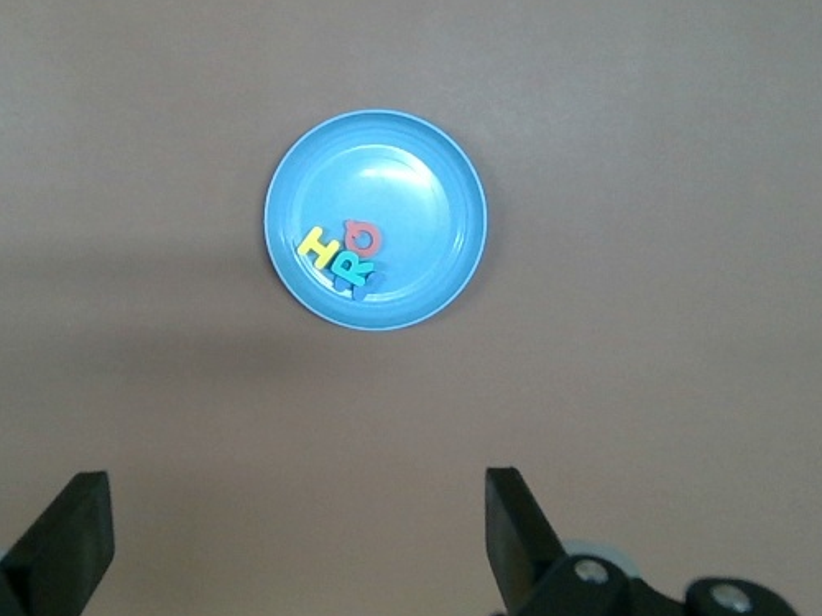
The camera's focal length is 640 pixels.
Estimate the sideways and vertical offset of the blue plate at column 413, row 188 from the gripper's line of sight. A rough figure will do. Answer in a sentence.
To aim the arm at the blue plate, jog it 8 centimetres right and 6 centimetres up.

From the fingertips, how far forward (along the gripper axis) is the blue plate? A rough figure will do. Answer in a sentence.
The fingertips would draw level with the blue plate after a forward move of 42 centimetres.

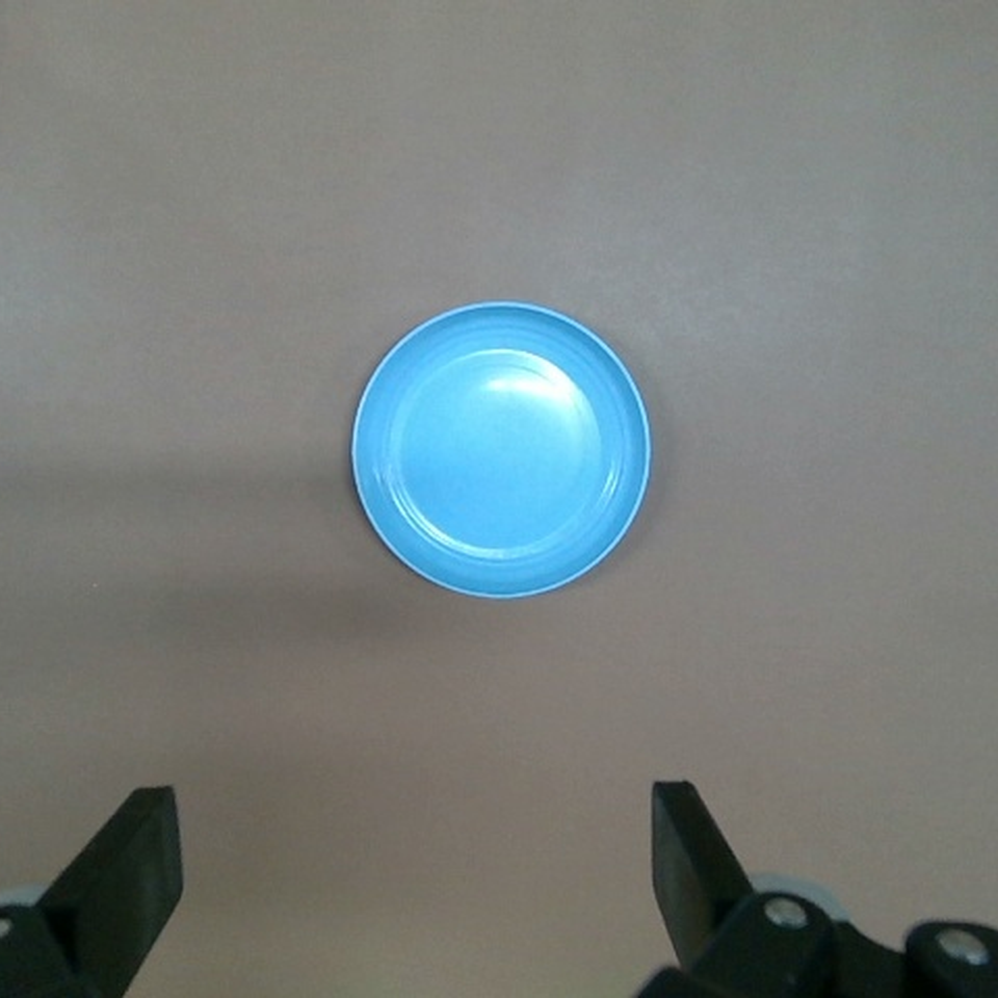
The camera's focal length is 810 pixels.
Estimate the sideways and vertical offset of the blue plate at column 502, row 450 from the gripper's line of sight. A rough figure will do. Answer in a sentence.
To aim the arm at the blue plate, jog it 4 centimetres right and 5 centimetres up.

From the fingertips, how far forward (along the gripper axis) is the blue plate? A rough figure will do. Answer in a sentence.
The fingertips would draw level with the blue plate after a forward move of 40 centimetres.

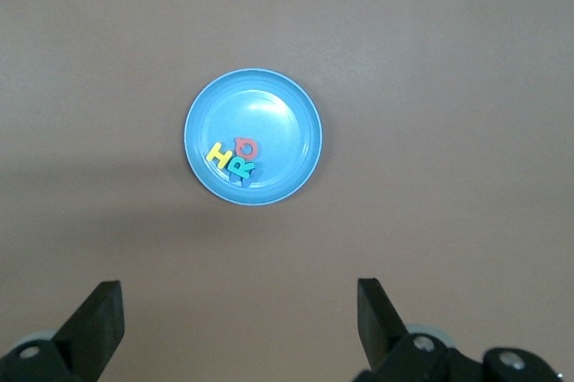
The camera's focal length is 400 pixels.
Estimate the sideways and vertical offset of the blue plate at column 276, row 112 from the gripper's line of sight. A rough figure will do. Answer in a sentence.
To aim the arm at the blue plate, jog it 3 centimetres right and 5 centimetres up.

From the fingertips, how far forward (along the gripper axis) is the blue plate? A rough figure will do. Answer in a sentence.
The fingertips would draw level with the blue plate after a forward move of 43 centimetres.

